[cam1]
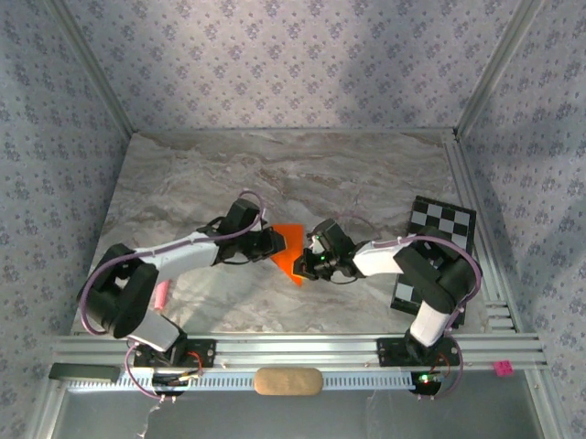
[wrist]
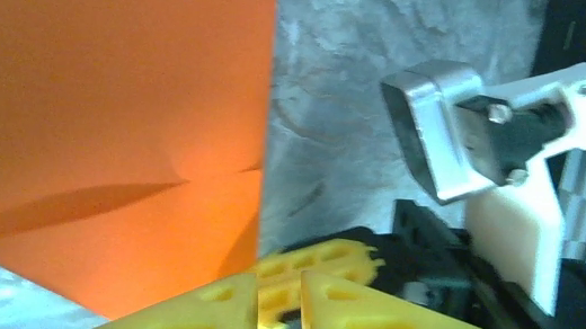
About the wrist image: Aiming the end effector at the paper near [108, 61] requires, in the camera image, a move up.
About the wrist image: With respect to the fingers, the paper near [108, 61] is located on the left.
